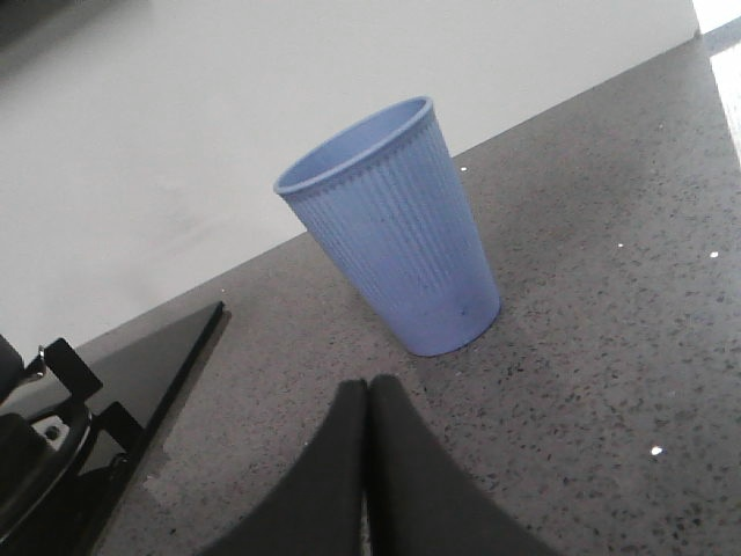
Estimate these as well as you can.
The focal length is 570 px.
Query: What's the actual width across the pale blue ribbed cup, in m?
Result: Best guess: 0.065 meters.
